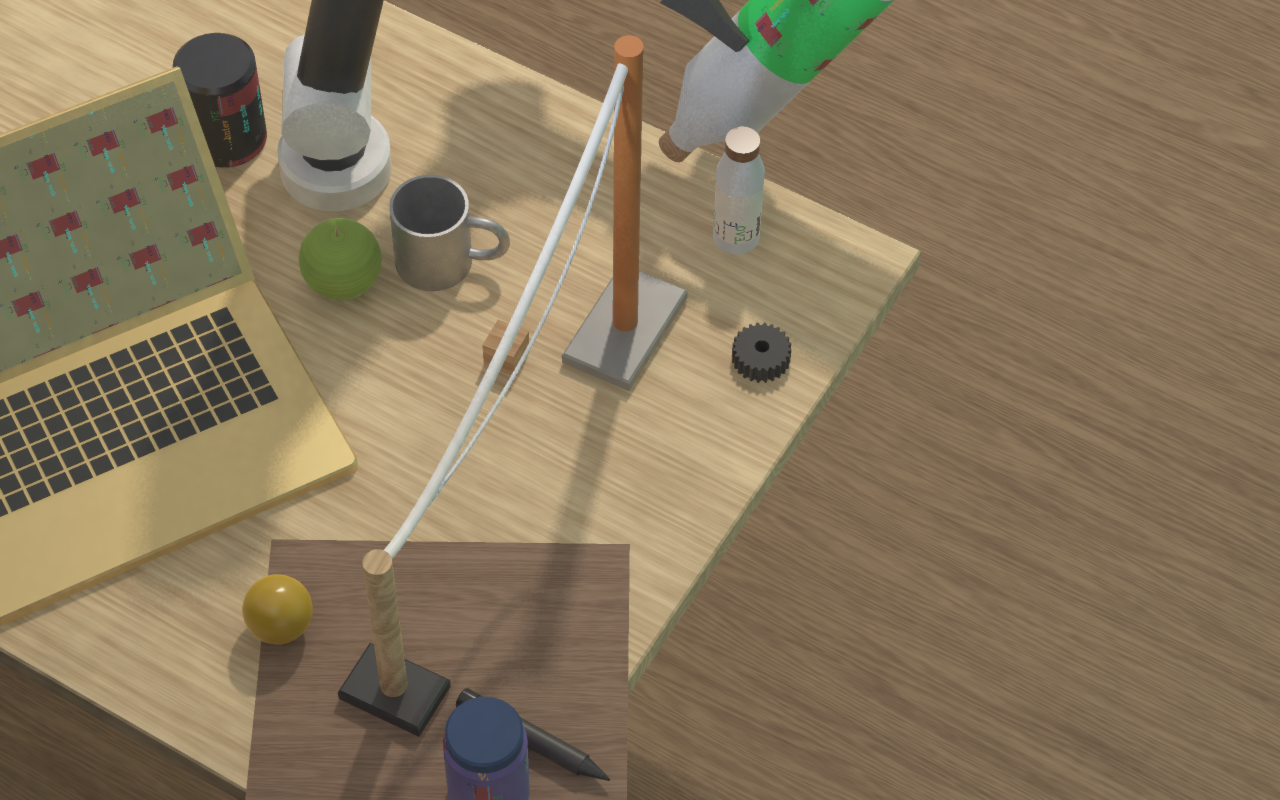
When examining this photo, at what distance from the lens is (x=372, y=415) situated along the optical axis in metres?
2.31

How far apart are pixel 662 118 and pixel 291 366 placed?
1.08 metres

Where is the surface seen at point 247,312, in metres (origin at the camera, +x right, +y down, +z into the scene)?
(-0.347, -0.077, 2.357)

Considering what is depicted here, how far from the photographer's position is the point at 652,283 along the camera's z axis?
7.796 ft

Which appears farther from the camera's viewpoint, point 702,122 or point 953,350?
point 953,350

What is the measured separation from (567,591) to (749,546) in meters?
0.76

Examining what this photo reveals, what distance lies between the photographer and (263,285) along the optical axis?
238.9cm

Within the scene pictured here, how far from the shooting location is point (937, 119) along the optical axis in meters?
3.31

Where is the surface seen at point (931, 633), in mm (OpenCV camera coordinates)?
(316, 253, 2895)

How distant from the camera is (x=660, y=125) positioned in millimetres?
3295

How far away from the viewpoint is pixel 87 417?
7.517ft

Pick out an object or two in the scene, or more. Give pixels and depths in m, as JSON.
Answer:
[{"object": "gear", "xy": [761, 352], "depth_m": 2.331}, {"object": "jar", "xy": [486, 752], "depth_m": 2.009}]

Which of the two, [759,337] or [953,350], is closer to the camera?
[759,337]

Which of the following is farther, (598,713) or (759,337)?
(759,337)

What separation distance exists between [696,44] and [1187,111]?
618mm

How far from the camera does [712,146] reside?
129.01 inches

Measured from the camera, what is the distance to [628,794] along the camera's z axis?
9.130 ft

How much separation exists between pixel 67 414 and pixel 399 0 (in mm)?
1244
